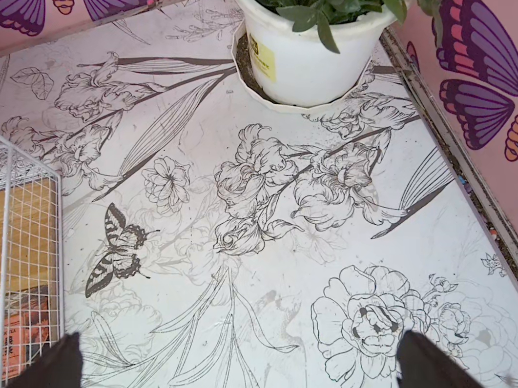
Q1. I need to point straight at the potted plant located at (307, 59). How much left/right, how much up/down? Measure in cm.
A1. Right: 5.7 cm and up: 3.8 cm

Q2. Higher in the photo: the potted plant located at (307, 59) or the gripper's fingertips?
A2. The potted plant located at (307, 59)

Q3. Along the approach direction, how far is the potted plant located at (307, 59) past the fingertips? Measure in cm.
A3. Approximately 24.0 cm

